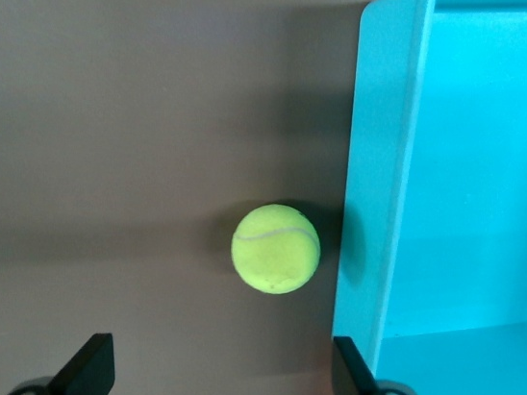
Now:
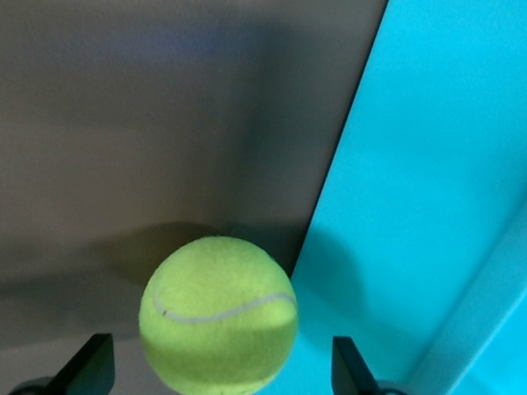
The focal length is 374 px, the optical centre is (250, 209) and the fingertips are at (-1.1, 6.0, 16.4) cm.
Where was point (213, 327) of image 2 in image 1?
[258, 241]
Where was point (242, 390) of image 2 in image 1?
[278, 279]
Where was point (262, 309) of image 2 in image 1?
[284, 233]
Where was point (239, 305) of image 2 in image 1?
[272, 230]
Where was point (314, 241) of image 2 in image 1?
[346, 216]
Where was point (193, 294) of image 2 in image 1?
[250, 226]
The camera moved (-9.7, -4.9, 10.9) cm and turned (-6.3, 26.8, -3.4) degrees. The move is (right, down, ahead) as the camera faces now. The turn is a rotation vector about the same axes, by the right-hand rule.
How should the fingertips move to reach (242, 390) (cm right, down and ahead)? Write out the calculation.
In image 1: (278, 279)
Lens distortion: small
Corrected for the turn = (278, 279) rotated by (6.3, -26.8, 3.4) degrees = (92, 236)
Disparity in y = 236 - 390 = -154 px
Pixels from centre = 236 - 209 = 27 px
Depth = (focal length * move down - pixels from centre * move ahead) / disparity = (374 * (-4.9) - 27 * 10.9) / (-154) = (-1832.6 - 294.3) / (-154) = -2126.9 / (-154) = 13.8 cm
Right of the camera = (x - centre x) * depth / focal length = (242 - 250) * 13.8 / 374 = -0.3 cm
Down from the camera = (y - centre y) * depth / focal length = (390 - 209) * 13.8 / 374 = 6.7 cm
Offset = (right, down, depth) - fingertips = (-0.3, 6.7, 13.8) - (-1.1, 6.0, 16.4) = (0.8, 0.7, -2.6) cm
Would the fingertips close on that exact spot? maybe
